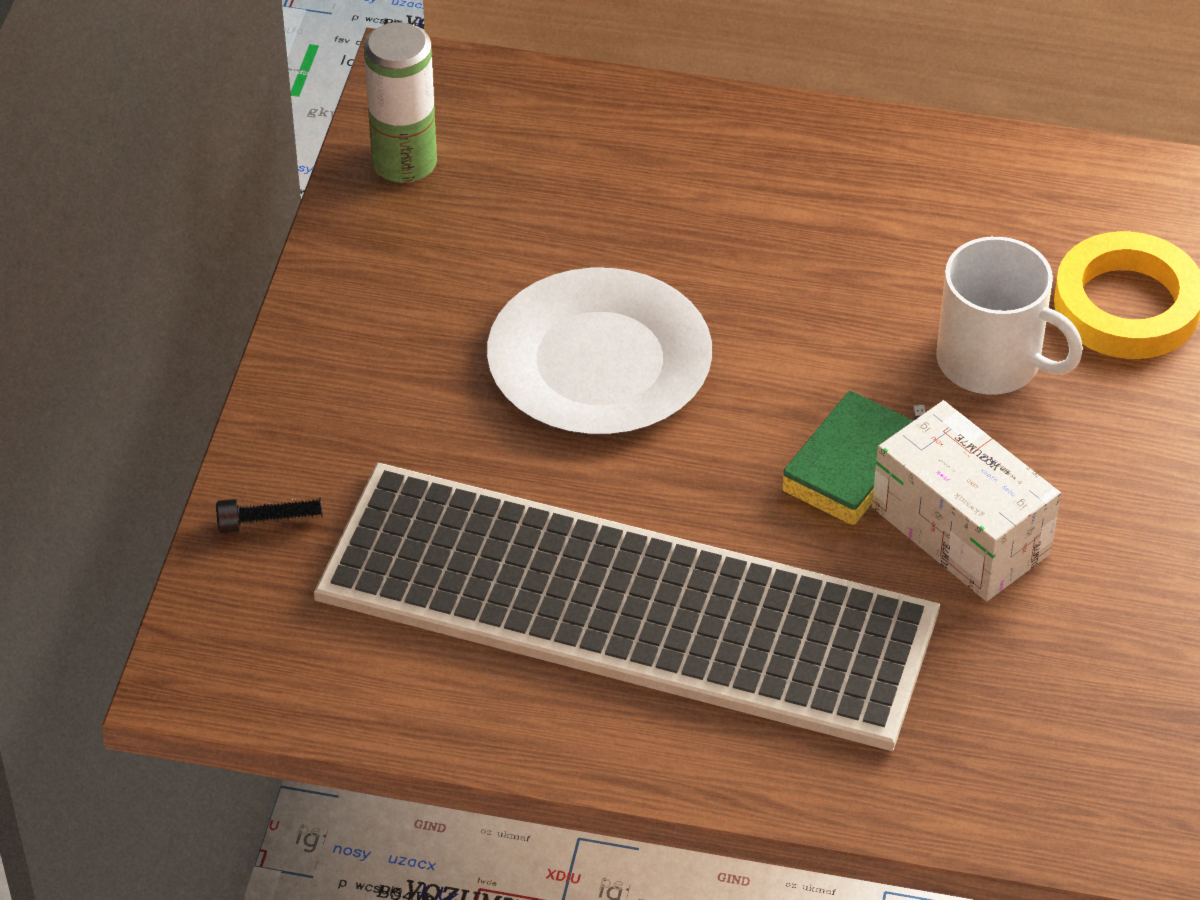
Checking: how far is the box at (x=965, y=500) from my camera right now (feet)? Round it.

8

How far away from the viewer does the sponge at (x=843, y=458) sit (feet)? Round it.

8

how far apart the box at (x=965, y=500) and the plate at (x=599, y=350)
In feet, please. Round it.

1

Could you estimate how far the keyboard at (x=632, y=605) is from the camera (feet)? Round it.

8

quick q: the plate at (x=599, y=350) under 10 ft from the cam? (Y/N)

Y

Check whether the distance from the camera to the point at (x=1158, y=764) exceeds 10 ft. (Y/N)

N

Find the depth of the point at (x=927, y=482). In feet, please. Round it.

8

What's the range from the camera to the point at (x=658, y=584) (feet)? Round it.

8

